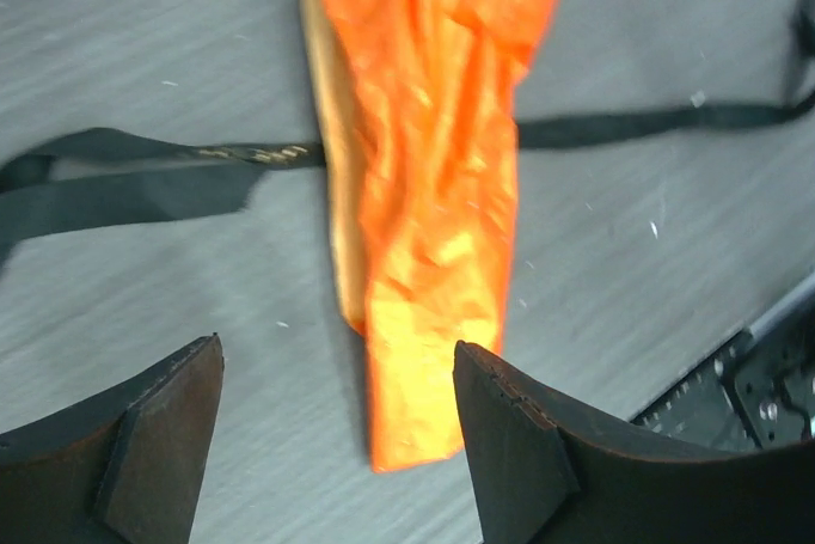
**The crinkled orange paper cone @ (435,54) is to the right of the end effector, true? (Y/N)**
Y

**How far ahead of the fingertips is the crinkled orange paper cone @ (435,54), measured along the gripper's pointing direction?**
15.2 centimeters

